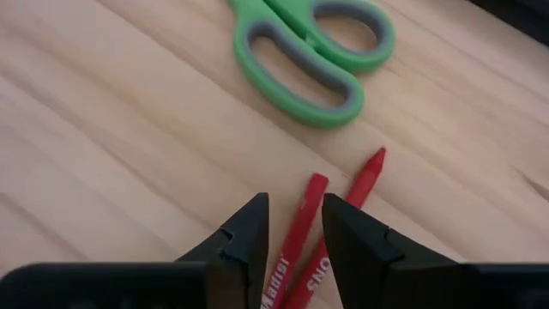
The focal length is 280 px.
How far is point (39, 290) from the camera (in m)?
0.036
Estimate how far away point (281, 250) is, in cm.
11.8
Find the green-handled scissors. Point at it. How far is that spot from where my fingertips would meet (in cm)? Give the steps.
Where the fingertips would meet: pixel (299, 204), depth ≈ 10.9 cm
Green-handled scissors: pixel (279, 20), depth ≈ 14.3 cm
Forward = object depth − fingertip depth = 14.3 − 10.9 = 3.4 cm
Right of the fingertips ≈ -0.7 cm
Down from the fingertips ≈ -8.9 cm
Distance = √(forward² + right² + down²) = √(3.4² + (-0.7)² + (-8.9)²) = 9.6 cm
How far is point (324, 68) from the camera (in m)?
0.138
